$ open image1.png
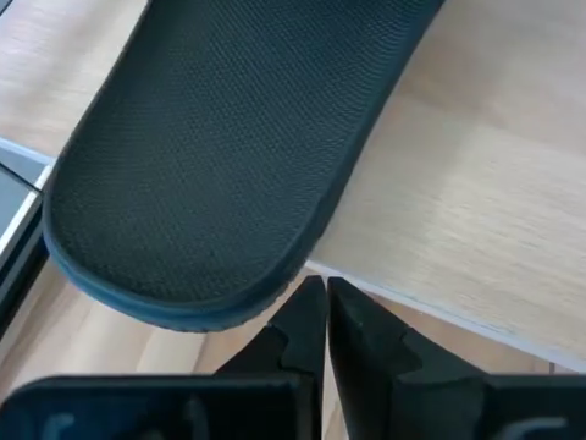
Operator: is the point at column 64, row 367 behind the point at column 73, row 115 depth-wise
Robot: yes
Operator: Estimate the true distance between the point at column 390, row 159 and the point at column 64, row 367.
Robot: approx. 25.5 cm
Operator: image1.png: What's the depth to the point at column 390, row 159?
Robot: approx. 15.0 cm
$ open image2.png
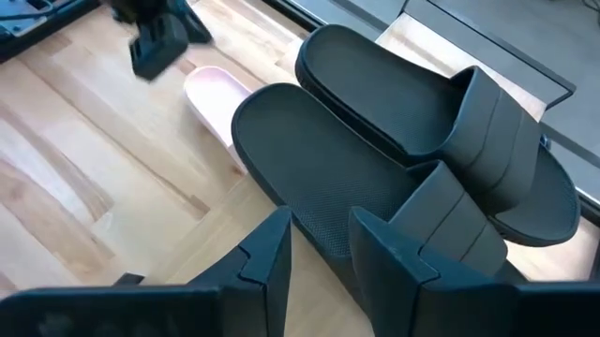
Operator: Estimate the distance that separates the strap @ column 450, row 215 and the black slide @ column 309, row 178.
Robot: approx. 10.3 cm
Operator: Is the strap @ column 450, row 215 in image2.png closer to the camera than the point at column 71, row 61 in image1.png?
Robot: no
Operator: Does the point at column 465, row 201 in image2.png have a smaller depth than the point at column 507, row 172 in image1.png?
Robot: no
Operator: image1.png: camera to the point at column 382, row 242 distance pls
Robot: approx. 14.0 cm
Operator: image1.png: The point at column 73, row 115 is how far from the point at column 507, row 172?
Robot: approx. 17.0 cm
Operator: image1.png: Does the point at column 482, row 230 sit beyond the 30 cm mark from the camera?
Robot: no
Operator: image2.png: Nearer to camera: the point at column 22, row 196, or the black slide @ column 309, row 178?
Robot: the black slide @ column 309, row 178
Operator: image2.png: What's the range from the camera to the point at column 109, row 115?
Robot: approx. 42.9 cm
